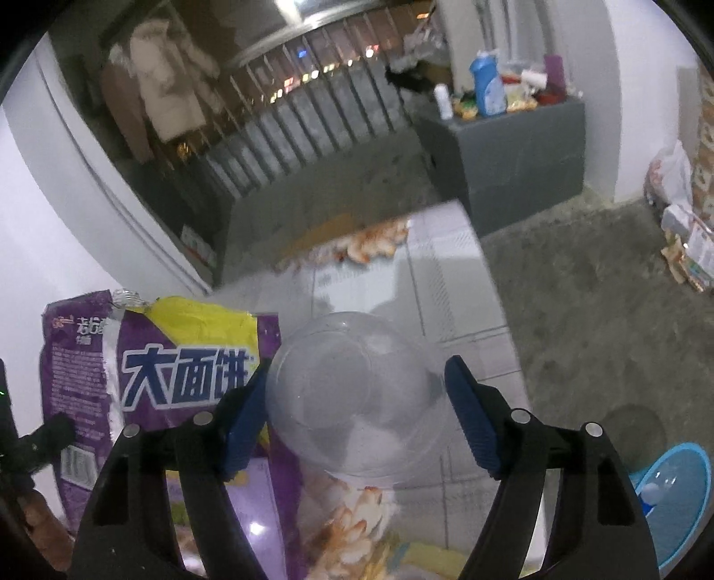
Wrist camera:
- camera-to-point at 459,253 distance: 0.26 meters
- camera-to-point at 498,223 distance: 0.87 meters
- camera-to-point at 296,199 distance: 1.72 meters
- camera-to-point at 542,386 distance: 0.53 meters
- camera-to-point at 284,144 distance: 2.07 meters
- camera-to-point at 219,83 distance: 1.50 meters
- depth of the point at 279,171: 2.26 meters
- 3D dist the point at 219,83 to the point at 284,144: 0.85 meters
